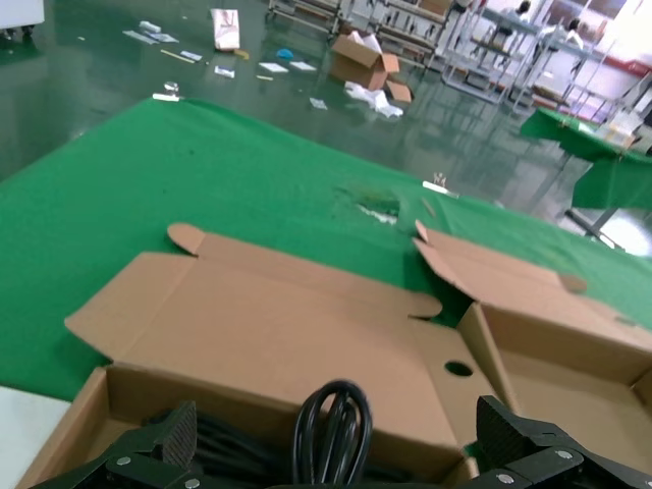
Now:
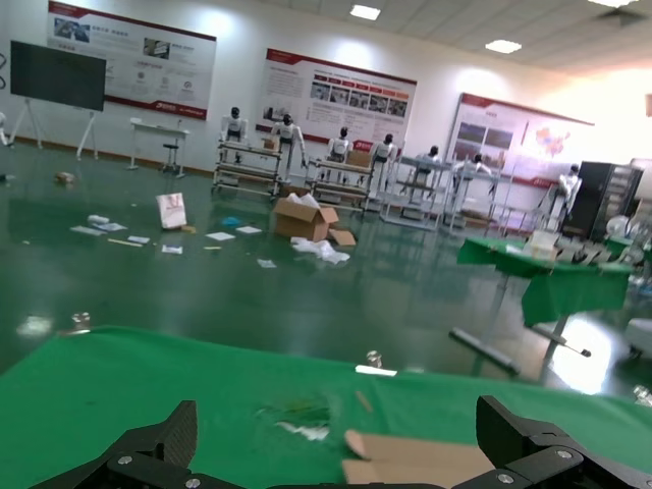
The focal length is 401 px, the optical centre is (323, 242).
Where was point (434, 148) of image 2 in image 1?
[525, 3]
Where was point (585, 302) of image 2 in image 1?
[640, 198]
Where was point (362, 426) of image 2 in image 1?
[426, 223]
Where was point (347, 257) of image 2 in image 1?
[401, 112]
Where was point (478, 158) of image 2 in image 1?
[573, 25]
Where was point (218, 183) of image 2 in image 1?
[273, 9]
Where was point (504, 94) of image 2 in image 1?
out of view
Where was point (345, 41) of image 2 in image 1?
out of view
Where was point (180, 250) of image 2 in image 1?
[233, 74]
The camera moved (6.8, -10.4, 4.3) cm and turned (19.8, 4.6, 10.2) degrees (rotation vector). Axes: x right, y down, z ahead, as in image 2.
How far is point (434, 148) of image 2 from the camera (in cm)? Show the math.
Same point in image 1: (525, 3)
Lens distortion: small
With the camera's turn undone = (525, 3) rotated by (-19.8, -4.6, -10.2) degrees = (436, 145)
Parallax in y = 145 - 148 = -3 px, too small to triangulate
Depth ≈ 754.1 cm
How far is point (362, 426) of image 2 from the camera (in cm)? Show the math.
Same point in image 1: (426, 223)
Lens distortion: small
With the camera's turn undone = (426, 223) rotated by (-19.8, -4.6, -10.2) degrees = (403, 348)
Parallax in y = 348 - 426 = -78 px
Pixels from centre = 348 - 242 = 106 px
Depth = (focal length · move down - pixels from centre · move ahead) / parallax = (401 · (-10.4) - 106 · 4.3) / (-78) = (-4170.4 - 455.8) / (-78) = -4626.2 / (-78) = 59.3 cm
